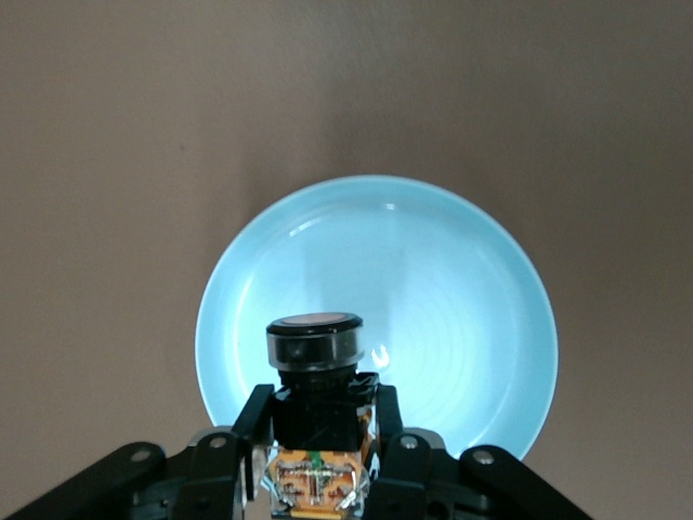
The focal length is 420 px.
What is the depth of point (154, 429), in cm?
25.0
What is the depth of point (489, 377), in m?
0.224
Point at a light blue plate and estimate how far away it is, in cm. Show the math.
Pixel: (395, 251)
Edge pixels: (206, 288), (554, 331)
Size in the image = √((554 - 206)² + (331 - 288)²) = 351 px
True size ≈ 18.0 cm
Distance from the camera = focal length · true size / size in the image = 420 · 18.0 / 351 = 21.5 cm
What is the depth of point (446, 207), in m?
0.211
